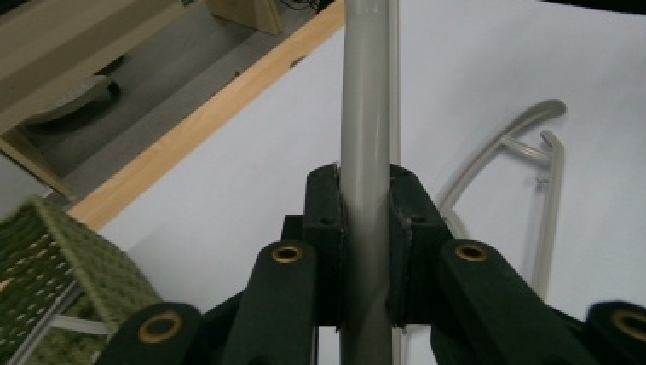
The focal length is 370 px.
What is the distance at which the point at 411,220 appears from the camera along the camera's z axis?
8.0cm

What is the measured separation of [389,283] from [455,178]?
0.300 meters

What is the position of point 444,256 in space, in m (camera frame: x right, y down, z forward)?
(0.023, 0.014, 0.072)

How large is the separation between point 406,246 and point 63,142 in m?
1.913

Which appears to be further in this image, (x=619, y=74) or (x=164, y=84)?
(x=164, y=84)

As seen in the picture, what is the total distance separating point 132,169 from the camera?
1.653 feet

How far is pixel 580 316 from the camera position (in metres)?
0.277

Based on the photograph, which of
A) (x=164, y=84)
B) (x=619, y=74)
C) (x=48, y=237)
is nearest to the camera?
(x=48, y=237)

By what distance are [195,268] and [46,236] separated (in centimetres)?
13.3

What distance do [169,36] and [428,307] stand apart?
2.242 meters

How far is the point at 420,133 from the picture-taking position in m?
0.417

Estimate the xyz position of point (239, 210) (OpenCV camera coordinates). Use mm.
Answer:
(-91, 31, 405)

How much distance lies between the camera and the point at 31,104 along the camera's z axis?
117.2cm

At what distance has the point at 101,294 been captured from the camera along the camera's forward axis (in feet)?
0.799

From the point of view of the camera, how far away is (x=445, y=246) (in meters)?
0.074

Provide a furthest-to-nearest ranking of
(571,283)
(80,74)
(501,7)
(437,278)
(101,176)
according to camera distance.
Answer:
(101,176), (80,74), (501,7), (571,283), (437,278)

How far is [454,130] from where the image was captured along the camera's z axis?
0.410 m

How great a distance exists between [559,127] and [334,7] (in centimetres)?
43.8

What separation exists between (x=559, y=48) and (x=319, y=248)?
50.2cm

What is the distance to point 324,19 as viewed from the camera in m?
0.637

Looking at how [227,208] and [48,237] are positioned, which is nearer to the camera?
[48,237]

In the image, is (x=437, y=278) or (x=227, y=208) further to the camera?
(x=227, y=208)

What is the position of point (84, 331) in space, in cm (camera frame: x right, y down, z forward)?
(-21.2, 13.3, 32.9)
